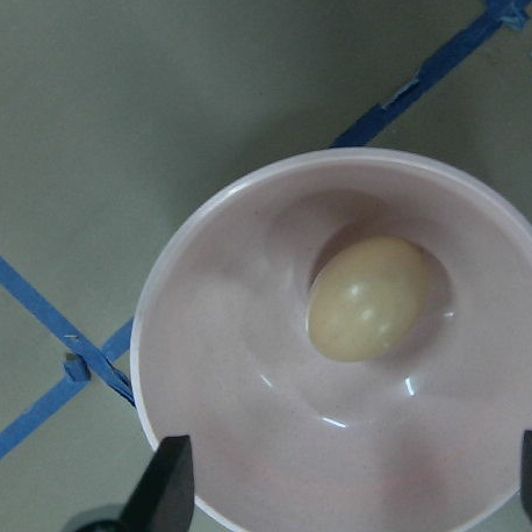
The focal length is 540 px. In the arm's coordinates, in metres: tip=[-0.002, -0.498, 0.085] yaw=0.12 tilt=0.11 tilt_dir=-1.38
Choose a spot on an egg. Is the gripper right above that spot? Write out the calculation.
Egg: at (368, 294)
Where the gripper would land: (340, 363)
Error right in the image ≈ 0.011 m
Error up in the image ≈ 0.030 m
Image right, in the arm's axes = (cos(yaw), sin(yaw)) = (cos(0.12), sin(0.12)) = (0.993, 0.120)
Image up, in the arm's axes = (-sin(yaw), cos(yaw)) = (-0.120, 0.993)
Move = error right × image right + error up × image up = 0.011 × (0.993, 0.120) + 0.030 × (-0.120, 0.993) = (0.007, 0.031) m
Goal = tip + move = (-0.002, -0.498) + (0.007, 0.031) = (0.005, -0.467) m
Distance to move = √(0.007² + 0.031²) = 0.032 m
Lined up (within 0.02 m)? 0.032 ≥ 0.02, so no
